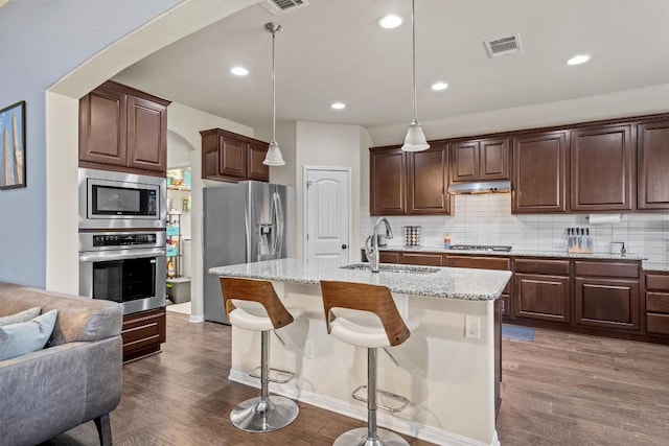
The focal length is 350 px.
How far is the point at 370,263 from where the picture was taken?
2.63 m

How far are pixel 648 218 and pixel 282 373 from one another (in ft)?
14.4

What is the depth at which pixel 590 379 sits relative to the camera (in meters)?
2.87

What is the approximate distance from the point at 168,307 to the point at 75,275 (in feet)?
10.2

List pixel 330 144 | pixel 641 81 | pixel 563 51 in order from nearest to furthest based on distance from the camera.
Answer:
pixel 563 51 → pixel 641 81 → pixel 330 144

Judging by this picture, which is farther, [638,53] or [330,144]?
[330,144]

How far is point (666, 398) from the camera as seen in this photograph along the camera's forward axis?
101 inches

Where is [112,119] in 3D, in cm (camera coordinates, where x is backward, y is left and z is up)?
(-299, 188, 87)

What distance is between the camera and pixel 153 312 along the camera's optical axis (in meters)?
3.32

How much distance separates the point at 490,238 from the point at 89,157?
15.4 feet

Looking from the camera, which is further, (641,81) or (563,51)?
(641,81)

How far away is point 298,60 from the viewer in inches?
127

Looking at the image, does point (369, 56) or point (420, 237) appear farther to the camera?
point (420, 237)

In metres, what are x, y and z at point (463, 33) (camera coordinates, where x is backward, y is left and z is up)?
(-2.79, -1.02, 1.49)

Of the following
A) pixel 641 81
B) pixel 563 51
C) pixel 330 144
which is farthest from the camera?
pixel 330 144

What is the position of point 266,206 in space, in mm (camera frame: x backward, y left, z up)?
(-4492, 868, 212)

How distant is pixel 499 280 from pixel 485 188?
2702 millimetres

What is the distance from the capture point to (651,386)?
2742 mm

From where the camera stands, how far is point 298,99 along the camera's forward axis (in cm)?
424

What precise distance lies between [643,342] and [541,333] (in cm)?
94

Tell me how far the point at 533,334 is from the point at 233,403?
3.33 meters

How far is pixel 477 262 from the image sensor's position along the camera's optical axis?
447 cm

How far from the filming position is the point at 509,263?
4.33 meters
